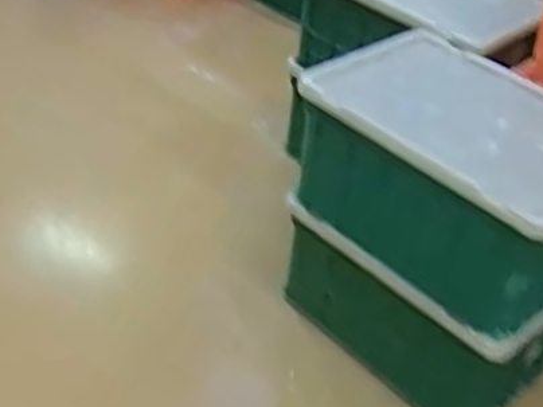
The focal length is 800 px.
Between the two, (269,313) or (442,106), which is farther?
(269,313)

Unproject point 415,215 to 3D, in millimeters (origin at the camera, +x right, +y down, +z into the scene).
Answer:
(300, 25, 1663)

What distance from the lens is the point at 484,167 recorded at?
5.077 feet

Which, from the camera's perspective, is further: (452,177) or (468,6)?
(468,6)

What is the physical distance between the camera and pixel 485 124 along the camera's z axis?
1.652 meters

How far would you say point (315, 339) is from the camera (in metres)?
1.941

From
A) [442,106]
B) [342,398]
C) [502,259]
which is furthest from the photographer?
[342,398]

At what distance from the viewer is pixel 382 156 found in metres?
1.680

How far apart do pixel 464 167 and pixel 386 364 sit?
0.548 meters

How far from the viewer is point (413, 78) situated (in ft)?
5.804

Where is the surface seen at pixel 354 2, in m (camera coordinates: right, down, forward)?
(0.233, -0.568, 2.260)

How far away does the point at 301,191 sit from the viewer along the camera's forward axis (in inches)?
72.69

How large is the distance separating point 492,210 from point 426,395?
0.515 meters

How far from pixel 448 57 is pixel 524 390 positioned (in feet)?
2.662

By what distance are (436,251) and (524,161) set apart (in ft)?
0.832

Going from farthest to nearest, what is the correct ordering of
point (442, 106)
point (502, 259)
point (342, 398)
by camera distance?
point (342, 398), point (442, 106), point (502, 259)

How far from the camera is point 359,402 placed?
6.110 ft

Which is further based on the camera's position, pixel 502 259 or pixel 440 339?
pixel 440 339

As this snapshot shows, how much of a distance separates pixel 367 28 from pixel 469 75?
550mm

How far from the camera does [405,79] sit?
176.8 cm

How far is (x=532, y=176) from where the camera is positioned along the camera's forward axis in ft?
4.962

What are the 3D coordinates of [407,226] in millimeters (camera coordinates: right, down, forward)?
(287, 48, 1687)

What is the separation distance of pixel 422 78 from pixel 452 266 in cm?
43.1
